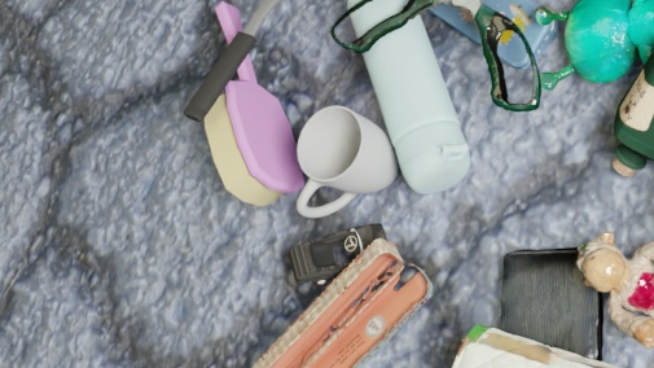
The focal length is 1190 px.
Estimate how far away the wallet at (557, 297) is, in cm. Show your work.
Edge pixels: (572, 247), (572, 352)
Physical size across the view ≈ 8.9 cm
Size in pixels = 352 − 247 = 105 px
Depth = focal length × physical size ÷ size in pixels = 1190 × 8.9 ÷ 105 = 100.9 cm
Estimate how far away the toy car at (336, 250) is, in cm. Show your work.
Edge pixels: (288, 265), (385, 236)
Physical size across the view ≈ 9.3 cm
Size in pixels = √((385 − 288)² + (265 − 236)²) = 101 px
Depth = focal length × physical size ÷ size in pixels = 1190 × 9.3 ÷ 101 = 109.6 cm
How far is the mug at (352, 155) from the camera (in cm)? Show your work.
Edge pixels: (332, 105), (332, 214)
Physical size across the view ≈ 10.2 cm
Size in pixels = 214 − 105 = 109 px
Depth = focal length × physical size ÷ size in pixels = 1190 × 10.2 ÷ 109 = 111.4 cm
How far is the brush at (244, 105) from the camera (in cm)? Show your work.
Edge pixels: (216, 6), (279, 196)
Physical size across the view ≈ 20.4 cm
Size in pixels = √((279 − 216)² + (196 − 6)²) = 200 px
Depth = focal length × physical size ÷ size in pixels = 1190 × 20.4 ÷ 200 = 121.4 cm
